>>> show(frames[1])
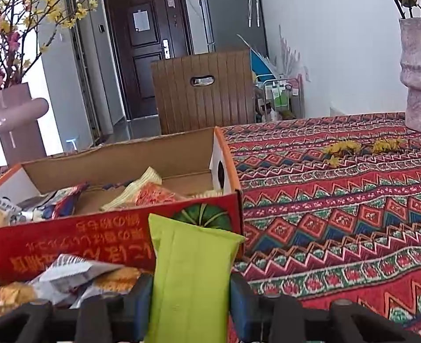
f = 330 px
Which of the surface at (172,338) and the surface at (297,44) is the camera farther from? surface at (297,44)
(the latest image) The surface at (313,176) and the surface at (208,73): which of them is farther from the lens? surface at (208,73)
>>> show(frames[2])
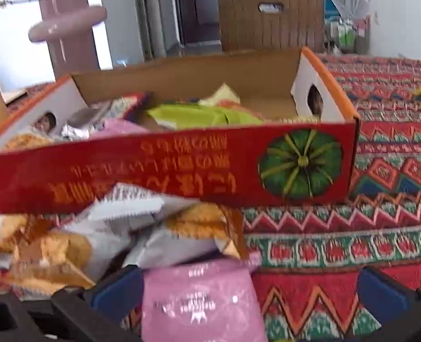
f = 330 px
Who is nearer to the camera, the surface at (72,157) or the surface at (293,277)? surface at (293,277)
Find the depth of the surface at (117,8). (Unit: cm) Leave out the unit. 274.9
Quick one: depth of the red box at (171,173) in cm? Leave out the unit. 22.8
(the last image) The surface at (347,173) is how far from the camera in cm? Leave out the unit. 21.7
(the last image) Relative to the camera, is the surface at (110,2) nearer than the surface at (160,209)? no
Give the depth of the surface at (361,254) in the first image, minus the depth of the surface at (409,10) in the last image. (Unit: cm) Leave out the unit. -86.4
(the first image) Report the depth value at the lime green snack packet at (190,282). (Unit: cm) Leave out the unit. 11.8
